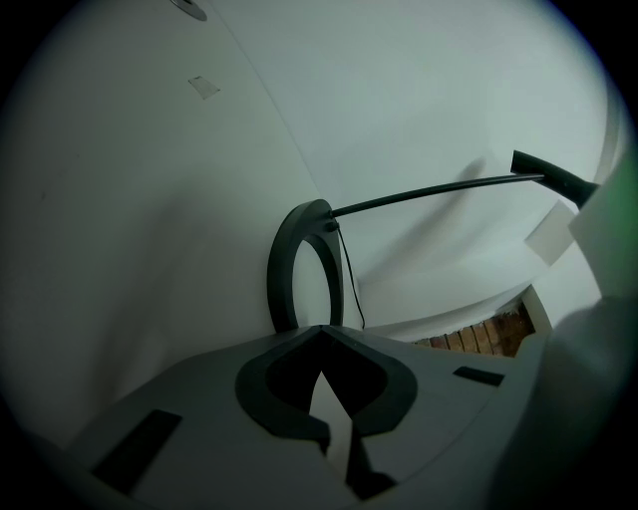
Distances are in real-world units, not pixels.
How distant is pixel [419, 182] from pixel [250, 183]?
Approximately 29.0 cm.
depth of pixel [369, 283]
Pixel [369, 283] sits about 46.5 cm away.
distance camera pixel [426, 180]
Somewhere near 23.4 cm.
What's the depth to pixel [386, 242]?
Estimated at 34.9 cm.
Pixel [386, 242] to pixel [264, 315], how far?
Around 33.3 cm, point to point.
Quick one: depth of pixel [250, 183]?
I'd estimate 10.8 cm.
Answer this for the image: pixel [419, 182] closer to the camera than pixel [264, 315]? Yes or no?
no
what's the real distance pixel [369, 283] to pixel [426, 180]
Approximately 33.3 cm.
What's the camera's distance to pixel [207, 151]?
About 7.2 cm.
